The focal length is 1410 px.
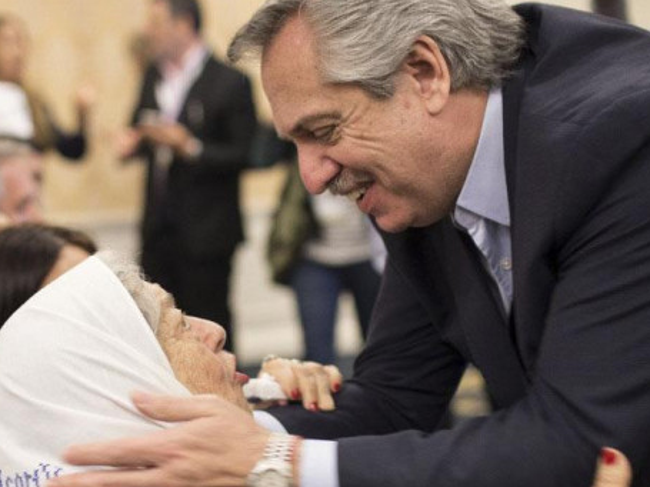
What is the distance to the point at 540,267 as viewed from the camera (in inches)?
70.3

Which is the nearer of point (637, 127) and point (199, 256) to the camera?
point (637, 127)

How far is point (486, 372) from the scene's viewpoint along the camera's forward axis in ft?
6.79

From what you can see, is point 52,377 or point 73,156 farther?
point 73,156

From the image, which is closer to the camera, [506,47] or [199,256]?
[506,47]

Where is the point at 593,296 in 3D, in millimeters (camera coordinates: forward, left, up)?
(1685, -323, -64)

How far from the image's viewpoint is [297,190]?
18.4 feet

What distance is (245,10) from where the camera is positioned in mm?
9039

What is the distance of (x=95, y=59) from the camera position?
894cm

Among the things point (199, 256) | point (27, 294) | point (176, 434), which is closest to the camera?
point (176, 434)

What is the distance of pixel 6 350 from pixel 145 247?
4.55 meters

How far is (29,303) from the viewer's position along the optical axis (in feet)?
6.25

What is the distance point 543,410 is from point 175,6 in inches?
192

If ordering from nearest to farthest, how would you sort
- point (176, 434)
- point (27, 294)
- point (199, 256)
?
point (176, 434) → point (27, 294) → point (199, 256)

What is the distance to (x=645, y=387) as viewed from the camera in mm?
1663

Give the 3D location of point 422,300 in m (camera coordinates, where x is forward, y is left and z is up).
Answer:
(2.21, -0.15, -0.09)

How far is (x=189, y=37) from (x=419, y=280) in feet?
14.1

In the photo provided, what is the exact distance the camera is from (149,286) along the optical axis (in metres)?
2.11

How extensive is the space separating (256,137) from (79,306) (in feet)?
14.0

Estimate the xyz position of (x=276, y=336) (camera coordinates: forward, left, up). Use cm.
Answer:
(892, 31, -59)

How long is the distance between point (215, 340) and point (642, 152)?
2.51 ft

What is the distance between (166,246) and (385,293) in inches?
159

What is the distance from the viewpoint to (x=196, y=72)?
6273mm
